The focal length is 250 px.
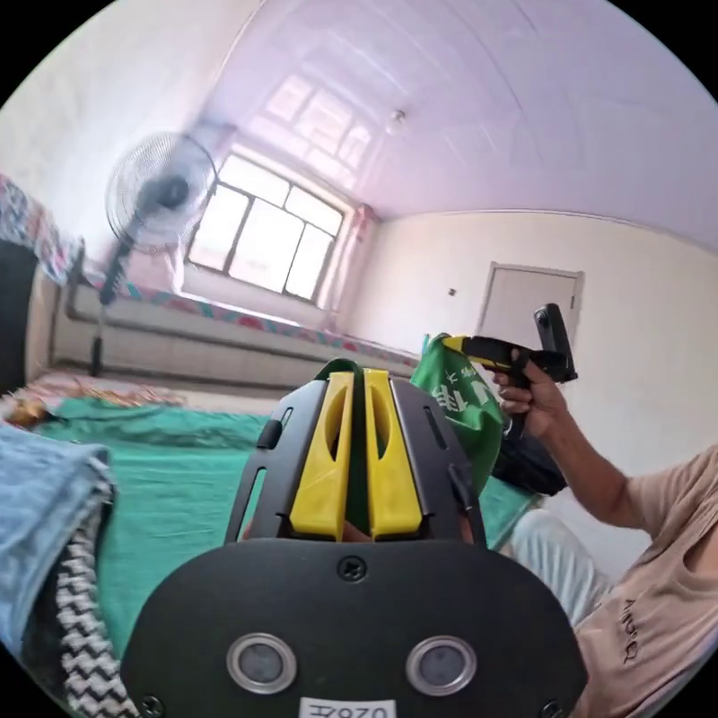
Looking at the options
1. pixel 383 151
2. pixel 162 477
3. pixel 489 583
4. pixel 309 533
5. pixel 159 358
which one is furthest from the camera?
pixel 383 151

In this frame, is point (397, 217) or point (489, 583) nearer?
point (489, 583)

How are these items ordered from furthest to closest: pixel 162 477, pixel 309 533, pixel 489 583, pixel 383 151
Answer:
pixel 383 151 → pixel 162 477 → pixel 309 533 → pixel 489 583

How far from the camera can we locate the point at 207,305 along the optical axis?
1.224m

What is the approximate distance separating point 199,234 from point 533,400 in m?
3.759

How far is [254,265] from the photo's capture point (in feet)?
10.835

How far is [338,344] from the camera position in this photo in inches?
74.14

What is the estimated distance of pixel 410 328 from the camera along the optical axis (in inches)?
140.19

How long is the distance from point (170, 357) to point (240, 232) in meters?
2.637

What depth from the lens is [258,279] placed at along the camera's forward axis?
3386 mm

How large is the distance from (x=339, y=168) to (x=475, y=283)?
2482mm

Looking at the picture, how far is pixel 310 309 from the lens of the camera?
3988mm

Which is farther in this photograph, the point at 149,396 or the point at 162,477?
the point at 149,396

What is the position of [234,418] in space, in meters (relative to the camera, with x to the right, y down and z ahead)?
(-0.401, 0.187, 0.743)

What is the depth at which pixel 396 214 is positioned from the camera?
397.1cm

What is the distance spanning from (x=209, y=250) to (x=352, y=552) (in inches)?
147.45

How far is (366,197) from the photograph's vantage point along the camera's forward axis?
366.5cm

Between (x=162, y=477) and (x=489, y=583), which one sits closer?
(x=489, y=583)

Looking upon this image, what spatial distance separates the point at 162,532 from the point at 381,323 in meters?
3.772

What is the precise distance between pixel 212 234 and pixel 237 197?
2.110 ft

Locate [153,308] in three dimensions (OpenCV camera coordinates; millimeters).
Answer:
(-1053, -276, 1041)

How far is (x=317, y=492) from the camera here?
0.066m

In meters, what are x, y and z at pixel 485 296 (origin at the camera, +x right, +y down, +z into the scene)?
(1.588, -0.805, 2.931)
